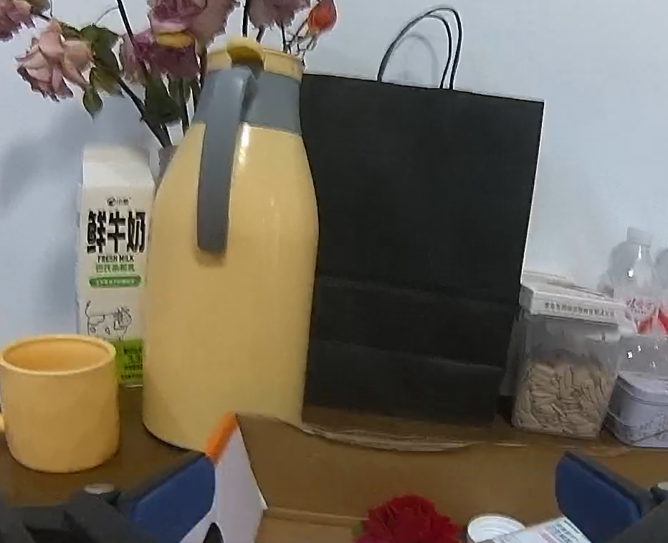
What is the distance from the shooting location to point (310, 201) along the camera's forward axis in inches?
16.48

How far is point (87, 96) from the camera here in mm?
457

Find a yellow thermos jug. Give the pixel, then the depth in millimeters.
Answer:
(232, 275), 375 millimeters

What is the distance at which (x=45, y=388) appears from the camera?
317mm

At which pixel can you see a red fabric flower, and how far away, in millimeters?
[411, 530], 270 millimeters

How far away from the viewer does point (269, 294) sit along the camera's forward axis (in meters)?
0.390

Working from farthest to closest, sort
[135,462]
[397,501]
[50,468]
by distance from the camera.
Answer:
[135,462], [50,468], [397,501]

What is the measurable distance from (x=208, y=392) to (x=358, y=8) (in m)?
0.465

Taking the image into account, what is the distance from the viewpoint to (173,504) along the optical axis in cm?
11.3

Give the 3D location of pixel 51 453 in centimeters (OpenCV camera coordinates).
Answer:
(-20.2, 12.2, 32.4)

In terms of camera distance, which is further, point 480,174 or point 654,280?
point 654,280

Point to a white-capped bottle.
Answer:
(494, 530)

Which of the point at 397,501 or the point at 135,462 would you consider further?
the point at 135,462

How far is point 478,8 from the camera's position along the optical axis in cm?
57.0

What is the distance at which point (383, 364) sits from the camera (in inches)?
20.19

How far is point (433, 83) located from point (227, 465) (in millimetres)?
481

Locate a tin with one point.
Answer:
(659,408)

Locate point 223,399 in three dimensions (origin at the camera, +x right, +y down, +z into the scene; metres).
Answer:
(-0.083, 0.094, 0.387)

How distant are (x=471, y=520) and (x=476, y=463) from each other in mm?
42

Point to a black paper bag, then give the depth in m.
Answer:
(418,261), 0.507 m

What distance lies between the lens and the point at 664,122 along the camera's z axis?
21.96 inches

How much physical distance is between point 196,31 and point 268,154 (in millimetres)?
145

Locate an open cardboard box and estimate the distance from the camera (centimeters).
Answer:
(390,455), 30.8 centimeters
